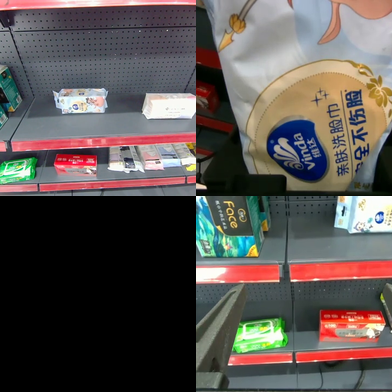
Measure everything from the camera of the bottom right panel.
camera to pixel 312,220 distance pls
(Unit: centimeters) 61.1
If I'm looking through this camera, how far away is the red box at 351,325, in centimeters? 64.8
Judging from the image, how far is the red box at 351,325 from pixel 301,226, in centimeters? 39.2
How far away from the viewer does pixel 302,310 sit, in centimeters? 87.3
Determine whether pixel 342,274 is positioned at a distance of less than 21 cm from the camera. No.
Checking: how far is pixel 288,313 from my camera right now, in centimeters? 86.3
